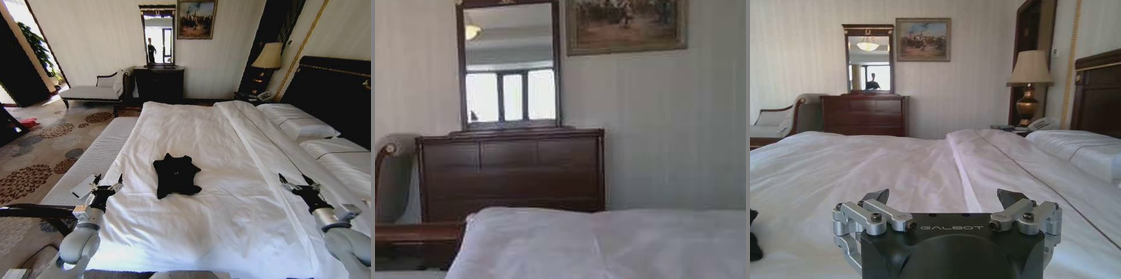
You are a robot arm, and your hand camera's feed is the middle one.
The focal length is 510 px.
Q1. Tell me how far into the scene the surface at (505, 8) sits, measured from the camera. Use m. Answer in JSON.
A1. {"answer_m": 3.46}

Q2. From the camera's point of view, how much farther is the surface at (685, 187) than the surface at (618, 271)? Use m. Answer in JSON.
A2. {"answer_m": 2.69}

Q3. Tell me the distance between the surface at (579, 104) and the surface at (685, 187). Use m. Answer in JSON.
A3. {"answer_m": 0.91}

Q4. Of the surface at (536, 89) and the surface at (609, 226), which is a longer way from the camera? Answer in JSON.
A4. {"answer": "surface at (536, 89)"}

